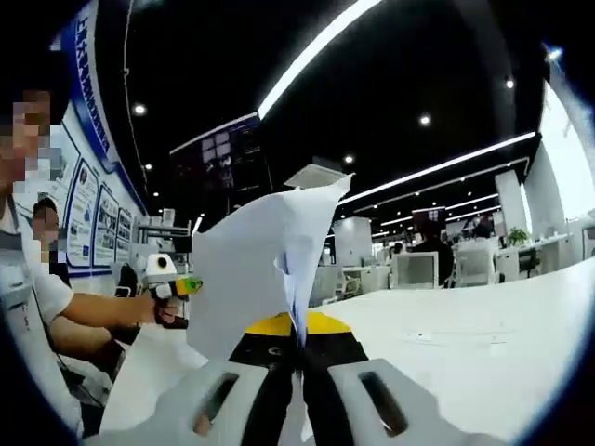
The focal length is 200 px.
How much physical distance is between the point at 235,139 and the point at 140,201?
4.60 metres

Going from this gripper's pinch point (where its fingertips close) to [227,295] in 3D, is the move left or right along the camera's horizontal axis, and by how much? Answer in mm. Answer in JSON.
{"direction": "left", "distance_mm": 110}

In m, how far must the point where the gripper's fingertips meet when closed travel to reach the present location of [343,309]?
0.68

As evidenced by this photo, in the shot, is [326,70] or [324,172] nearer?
[326,70]

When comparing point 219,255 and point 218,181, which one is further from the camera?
point 218,181

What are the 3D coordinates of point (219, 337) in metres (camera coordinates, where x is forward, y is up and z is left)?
(0.251, -0.175, 0.121)

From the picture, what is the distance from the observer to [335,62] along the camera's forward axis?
1630mm

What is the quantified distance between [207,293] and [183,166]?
0.88 metres

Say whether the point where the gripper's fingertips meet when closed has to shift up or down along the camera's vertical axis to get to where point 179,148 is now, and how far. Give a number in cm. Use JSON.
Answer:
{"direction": "up", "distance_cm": 47.7}

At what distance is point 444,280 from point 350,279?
2.08 meters

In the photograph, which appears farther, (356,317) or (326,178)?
(326,178)

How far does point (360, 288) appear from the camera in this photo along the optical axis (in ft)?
11.64

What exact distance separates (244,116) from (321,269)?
1870 mm

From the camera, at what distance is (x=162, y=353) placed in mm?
269

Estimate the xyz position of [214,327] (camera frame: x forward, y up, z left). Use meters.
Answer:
(0.257, -0.160, 0.131)

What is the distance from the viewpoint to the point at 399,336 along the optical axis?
14.45 inches

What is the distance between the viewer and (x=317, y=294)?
2.13m

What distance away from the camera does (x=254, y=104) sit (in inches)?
86.52

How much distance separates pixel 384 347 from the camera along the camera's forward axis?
0.33 meters

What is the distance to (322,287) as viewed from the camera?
2129mm

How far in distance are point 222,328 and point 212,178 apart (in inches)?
30.21

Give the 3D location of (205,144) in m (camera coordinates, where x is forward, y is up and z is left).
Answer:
(0.824, 0.397, 0.449)

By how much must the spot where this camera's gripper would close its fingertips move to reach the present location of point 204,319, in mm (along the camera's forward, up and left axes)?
(138, -96, 162)

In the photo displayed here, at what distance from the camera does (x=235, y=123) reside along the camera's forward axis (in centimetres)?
76.6

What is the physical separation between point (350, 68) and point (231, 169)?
205.2cm

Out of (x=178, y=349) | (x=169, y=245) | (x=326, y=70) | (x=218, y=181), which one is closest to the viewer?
(x=178, y=349)

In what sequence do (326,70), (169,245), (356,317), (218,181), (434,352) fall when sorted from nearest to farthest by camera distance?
(434,352)
(356,317)
(218,181)
(326,70)
(169,245)
